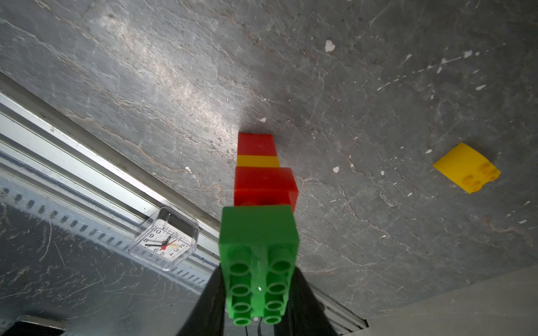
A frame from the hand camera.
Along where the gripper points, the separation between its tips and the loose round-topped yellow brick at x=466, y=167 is 4.4 inches.
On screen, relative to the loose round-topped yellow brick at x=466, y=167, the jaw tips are lower.
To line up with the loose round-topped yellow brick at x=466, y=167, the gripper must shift right.
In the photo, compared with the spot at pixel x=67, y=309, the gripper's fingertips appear higher.
